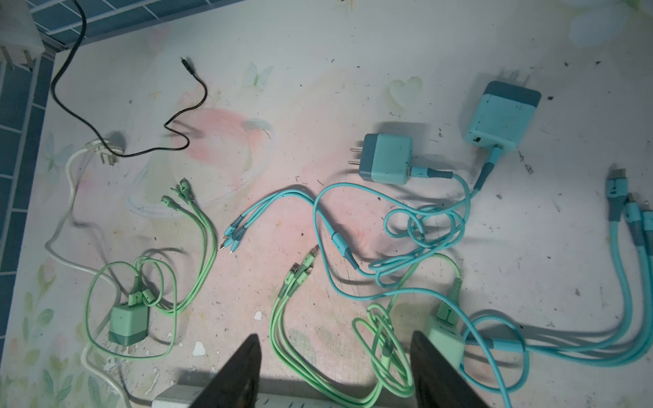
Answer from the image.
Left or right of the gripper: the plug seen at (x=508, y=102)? right
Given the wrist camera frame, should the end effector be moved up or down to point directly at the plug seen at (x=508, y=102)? up
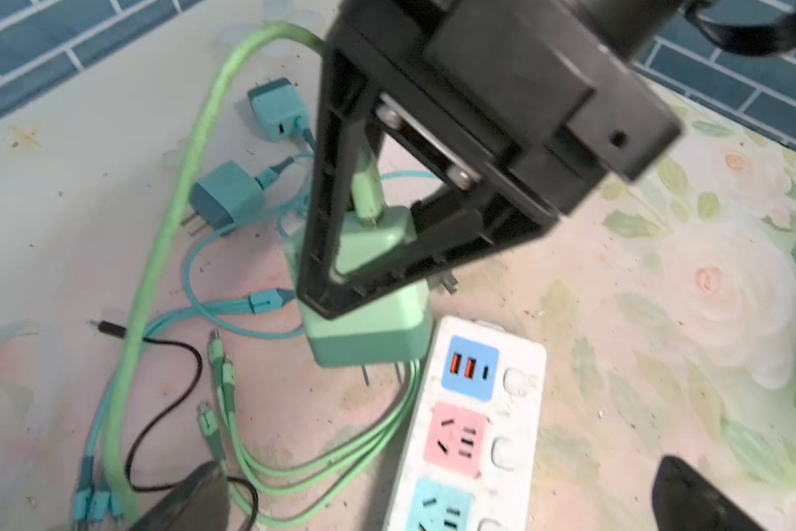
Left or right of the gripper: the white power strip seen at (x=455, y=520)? right
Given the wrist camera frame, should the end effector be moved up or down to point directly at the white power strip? down
